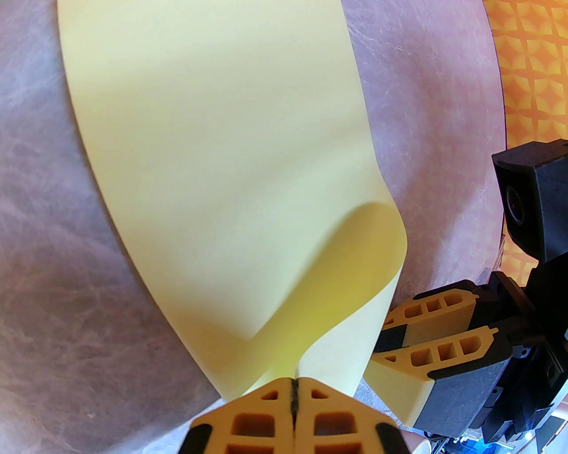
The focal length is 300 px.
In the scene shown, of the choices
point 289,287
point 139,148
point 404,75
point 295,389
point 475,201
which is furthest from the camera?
point 475,201

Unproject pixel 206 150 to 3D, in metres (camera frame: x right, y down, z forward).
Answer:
(-0.020, -0.022, 0.071)

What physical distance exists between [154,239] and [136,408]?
54 mm

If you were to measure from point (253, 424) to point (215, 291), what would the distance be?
0.041 metres

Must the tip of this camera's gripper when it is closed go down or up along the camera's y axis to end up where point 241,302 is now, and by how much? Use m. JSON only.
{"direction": "up", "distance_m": 0.026}

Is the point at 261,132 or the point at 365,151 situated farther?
the point at 365,151

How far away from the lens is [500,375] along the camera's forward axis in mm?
93

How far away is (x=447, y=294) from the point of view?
148 mm

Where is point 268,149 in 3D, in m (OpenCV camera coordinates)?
(-0.005, -0.025, 0.083)

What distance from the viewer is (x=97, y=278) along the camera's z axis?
0.059 meters

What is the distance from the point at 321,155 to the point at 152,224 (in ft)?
0.193

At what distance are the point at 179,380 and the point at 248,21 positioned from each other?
0.356 feet

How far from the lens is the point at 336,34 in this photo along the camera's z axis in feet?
0.289

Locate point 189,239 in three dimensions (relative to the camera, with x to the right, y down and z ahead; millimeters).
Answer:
(-24, 0, 73)

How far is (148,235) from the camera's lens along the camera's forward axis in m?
0.066

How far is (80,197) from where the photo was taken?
5.3cm

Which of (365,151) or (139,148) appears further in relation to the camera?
(365,151)

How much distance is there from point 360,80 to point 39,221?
11.4 cm

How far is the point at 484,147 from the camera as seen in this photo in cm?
24.6

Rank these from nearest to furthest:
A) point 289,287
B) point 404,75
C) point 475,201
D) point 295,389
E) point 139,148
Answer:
point 139,148, point 295,389, point 289,287, point 404,75, point 475,201

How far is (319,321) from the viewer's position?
104 mm

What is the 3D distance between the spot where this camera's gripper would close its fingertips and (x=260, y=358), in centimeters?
0.8

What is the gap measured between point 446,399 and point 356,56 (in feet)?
0.489

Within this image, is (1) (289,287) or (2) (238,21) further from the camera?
(1) (289,287)

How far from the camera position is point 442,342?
0.113 m

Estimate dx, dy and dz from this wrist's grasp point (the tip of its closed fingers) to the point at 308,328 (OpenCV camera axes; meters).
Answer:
(0.014, -0.013, 0.012)

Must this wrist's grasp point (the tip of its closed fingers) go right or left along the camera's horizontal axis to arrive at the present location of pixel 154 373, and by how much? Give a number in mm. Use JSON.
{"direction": "left", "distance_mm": 33}
